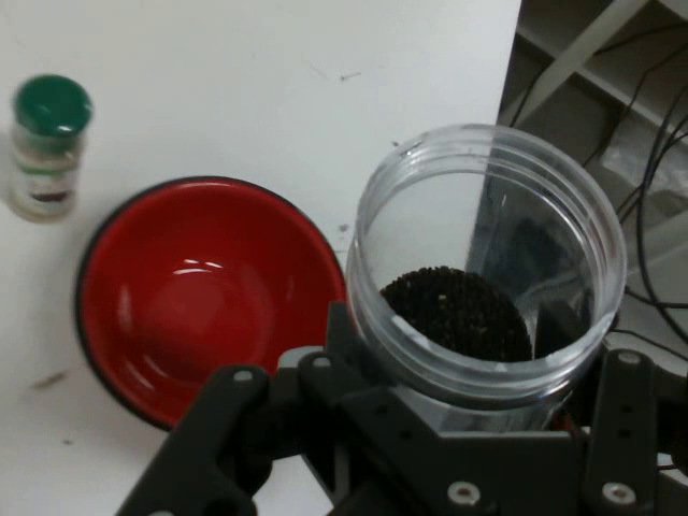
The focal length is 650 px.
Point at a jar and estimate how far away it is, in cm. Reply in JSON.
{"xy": [54, 110], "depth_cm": 32.0}
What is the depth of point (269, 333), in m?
0.423
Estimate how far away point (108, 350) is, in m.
0.337
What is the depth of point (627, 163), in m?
1.459
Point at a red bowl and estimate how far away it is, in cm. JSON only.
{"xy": [206, 274], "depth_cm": 42.3}
